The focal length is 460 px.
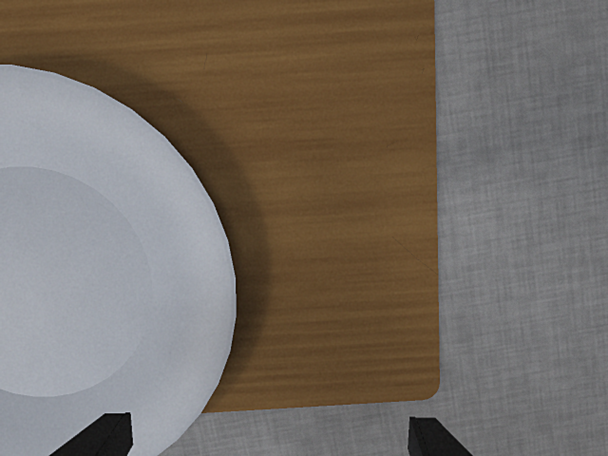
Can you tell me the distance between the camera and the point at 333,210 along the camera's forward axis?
255 mm

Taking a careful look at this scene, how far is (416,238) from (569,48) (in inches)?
5.01

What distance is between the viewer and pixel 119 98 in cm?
24.4

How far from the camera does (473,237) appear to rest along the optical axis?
259 mm

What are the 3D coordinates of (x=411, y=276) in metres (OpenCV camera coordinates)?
(0.061, 0.028, 0.261)

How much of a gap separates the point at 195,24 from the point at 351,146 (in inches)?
4.06

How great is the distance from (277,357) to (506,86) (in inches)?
7.72

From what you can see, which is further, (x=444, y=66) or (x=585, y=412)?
(x=585, y=412)

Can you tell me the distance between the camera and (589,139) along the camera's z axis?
0.251 m

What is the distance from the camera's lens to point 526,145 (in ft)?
0.824

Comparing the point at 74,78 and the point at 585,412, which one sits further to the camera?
the point at 585,412

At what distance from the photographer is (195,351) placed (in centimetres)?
25.2

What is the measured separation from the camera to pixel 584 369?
0.273 m

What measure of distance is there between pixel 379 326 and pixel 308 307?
0.043m

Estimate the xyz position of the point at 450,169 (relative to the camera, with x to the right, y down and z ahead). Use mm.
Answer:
(80, -32, 253)

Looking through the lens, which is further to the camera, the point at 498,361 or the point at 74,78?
the point at 498,361

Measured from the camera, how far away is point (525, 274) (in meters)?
0.263

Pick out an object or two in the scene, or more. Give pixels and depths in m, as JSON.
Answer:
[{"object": "plate", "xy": [103, 271], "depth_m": 0.256}]
